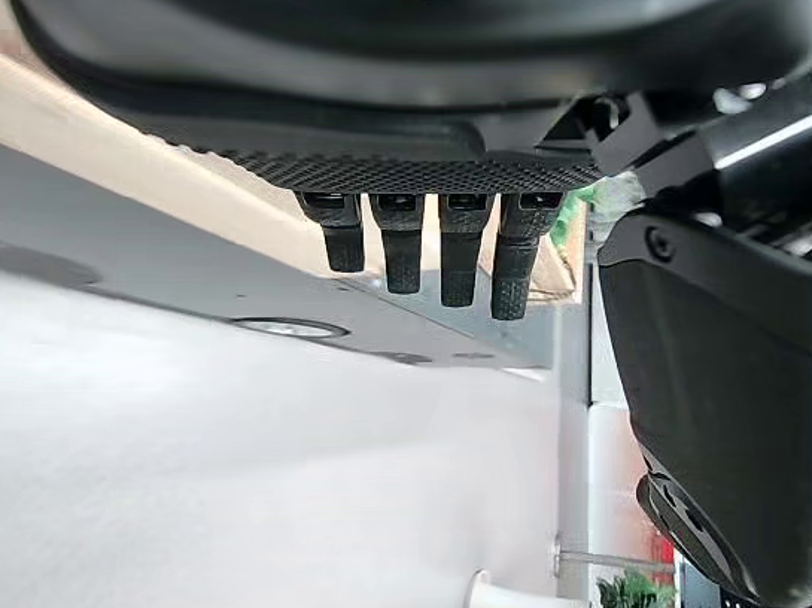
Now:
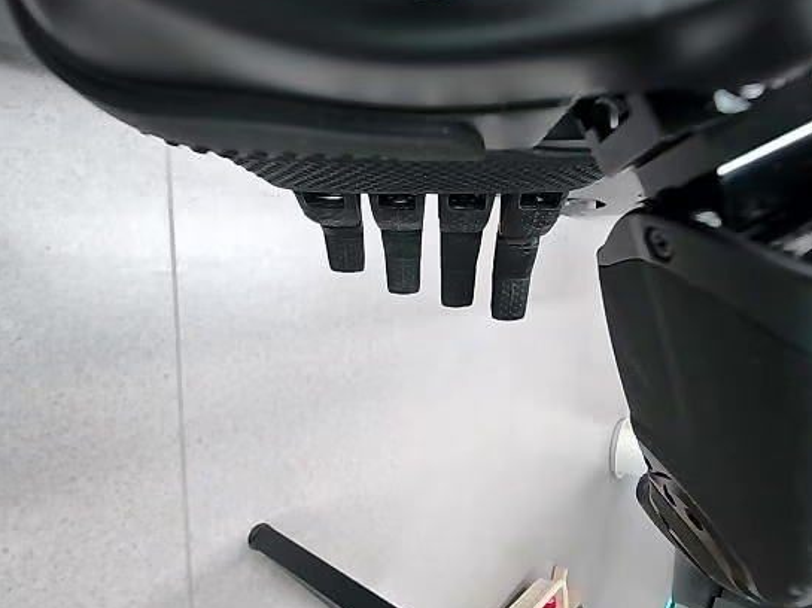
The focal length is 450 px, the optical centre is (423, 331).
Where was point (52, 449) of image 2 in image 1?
out of view
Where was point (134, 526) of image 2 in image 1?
out of view
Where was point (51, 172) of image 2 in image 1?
out of view
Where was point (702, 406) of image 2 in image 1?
on the gripper
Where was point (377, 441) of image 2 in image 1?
[160, 605]
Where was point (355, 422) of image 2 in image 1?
[132, 582]
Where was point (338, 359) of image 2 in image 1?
[122, 511]
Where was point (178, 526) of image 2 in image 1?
out of view
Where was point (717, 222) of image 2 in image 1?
on the gripper
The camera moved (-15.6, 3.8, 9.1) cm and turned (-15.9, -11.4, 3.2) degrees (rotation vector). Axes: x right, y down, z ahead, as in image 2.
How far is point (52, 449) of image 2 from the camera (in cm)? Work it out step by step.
Match in image 1: out of view, so can't triangulate
Depth ≈ 41.8 cm
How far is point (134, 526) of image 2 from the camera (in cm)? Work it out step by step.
Match in image 1: out of view, so can't triangulate
Depth ≈ 47.5 cm
